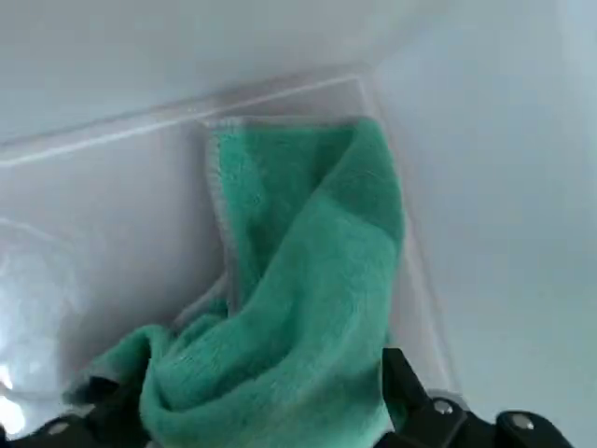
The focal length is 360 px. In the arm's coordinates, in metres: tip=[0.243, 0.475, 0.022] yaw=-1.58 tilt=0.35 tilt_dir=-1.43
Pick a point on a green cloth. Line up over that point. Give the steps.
Green cloth: pixel (274, 366)
Spot straight below the gripper: (280, 351)
Gap right in the image ≈ -0.011 m
Gap up in the image ≈ 0.011 m (measured parallel to the ground, though from here the point appears below the landing spot)
Image right, in the arm's axes = (cos(yaw), sin(yaw)) = (cos(-1.58), sin(-1.58)) = (-0.009, -1.000)
Image up, in the arm's axes = (-sin(yaw), cos(yaw)) = (1.000, -0.009)
Move = gap right × image right + gap up × image up = -0.011 × (-0.009, -1.000) + 0.011 × (1.000, -0.009) = (0.011, 0.011) m
Goal = tip + move = (0.243, 0.475) + (0.011, 0.011) = (0.254, 0.486) m
Length of the move = √(0.011² + 0.011²) = 0.016 m
Lined up before moving (within 0.02 m)? 0.016 < 0.02, so yes
